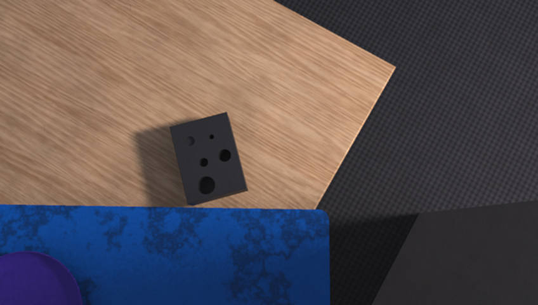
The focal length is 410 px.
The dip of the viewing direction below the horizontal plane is 79°.
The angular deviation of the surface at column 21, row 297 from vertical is 90°.
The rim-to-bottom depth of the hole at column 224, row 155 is 3 cm.
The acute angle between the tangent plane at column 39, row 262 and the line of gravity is 66°.
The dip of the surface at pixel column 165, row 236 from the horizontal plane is 0°.
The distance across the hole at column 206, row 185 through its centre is 2 cm.
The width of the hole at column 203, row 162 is 1 cm.
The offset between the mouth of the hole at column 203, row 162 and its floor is 2 cm.
